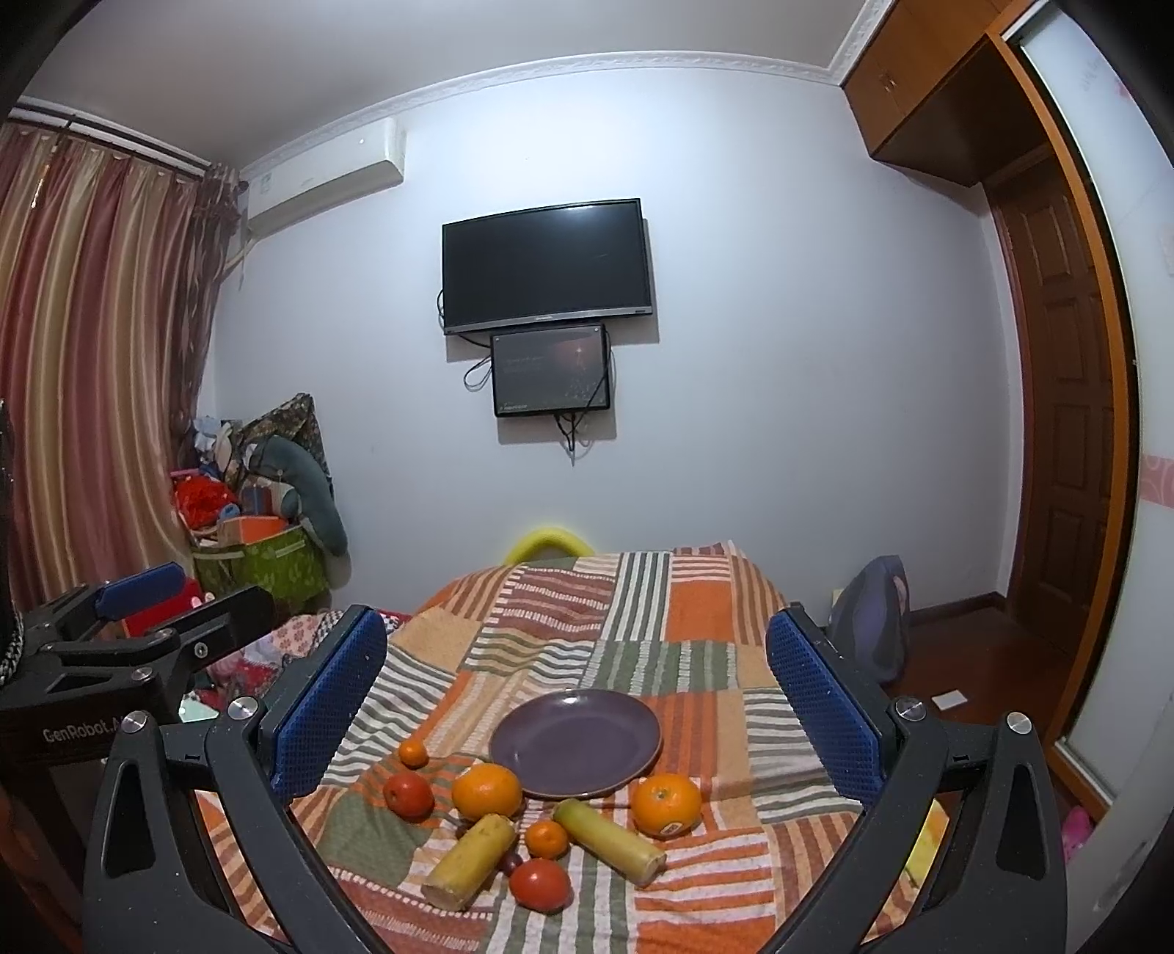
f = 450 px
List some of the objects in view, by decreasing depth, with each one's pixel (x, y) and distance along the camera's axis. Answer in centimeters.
1. black monitor: [551, 370]; 148.2 cm
2. black television: [582, 260]; 142.2 cm
3. white air conditioner: [365, 160]; 137.2 cm
4. gray backpack: [869, 625]; 127.1 cm
5. purple plate: [585, 743]; 46.8 cm
6. orange fruit: [412, 753]; 43.7 cm
7. red tomato: [408, 795]; 34.4 cm
8. orange fruit: [483, 789]; 34.2 cm
9. orange fruit: [663, 805]; 31.7 cm
10. orange fruit: [544, 839]; 29.9 cm
11. sugarcane piece: [626, 851]; 27.3 cm

